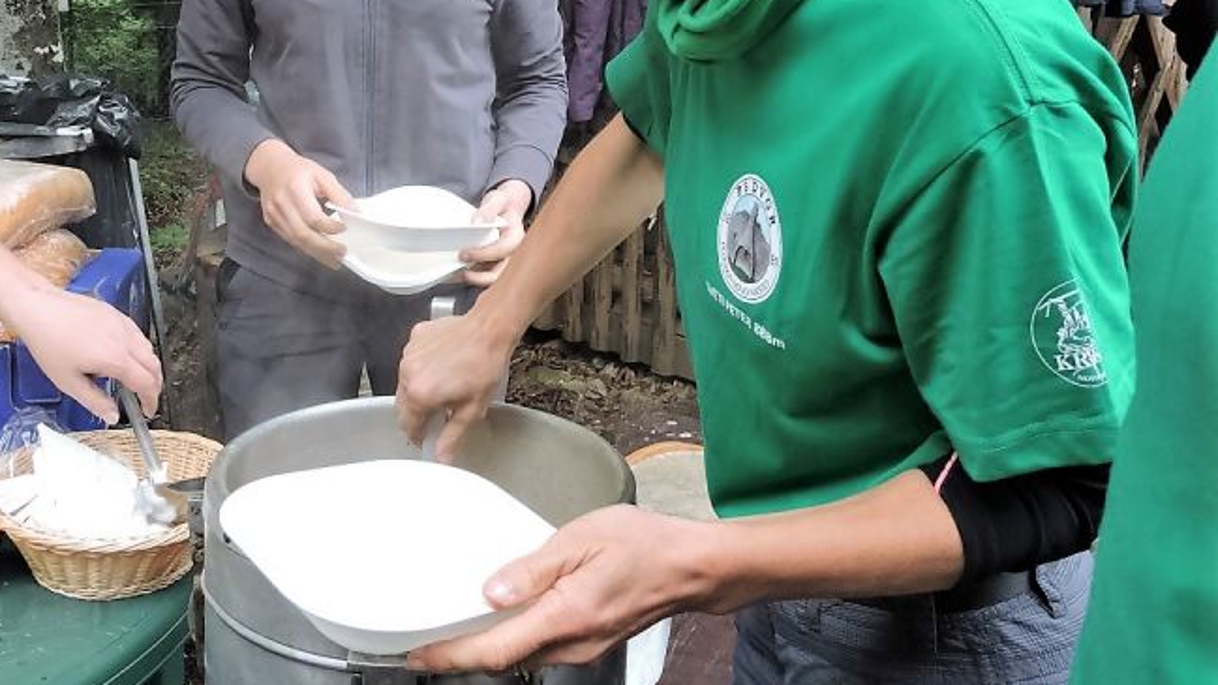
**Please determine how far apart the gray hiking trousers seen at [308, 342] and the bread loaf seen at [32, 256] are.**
~377 mm

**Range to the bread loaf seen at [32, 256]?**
~1873 mm

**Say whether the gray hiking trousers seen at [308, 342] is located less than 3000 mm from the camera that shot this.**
yes

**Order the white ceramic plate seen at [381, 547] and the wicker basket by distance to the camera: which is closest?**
the white ceramic plate

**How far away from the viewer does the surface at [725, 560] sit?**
~971 mm

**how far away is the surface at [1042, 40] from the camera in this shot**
~965 mm

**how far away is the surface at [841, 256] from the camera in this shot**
~1009 mm

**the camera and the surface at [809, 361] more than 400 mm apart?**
yes

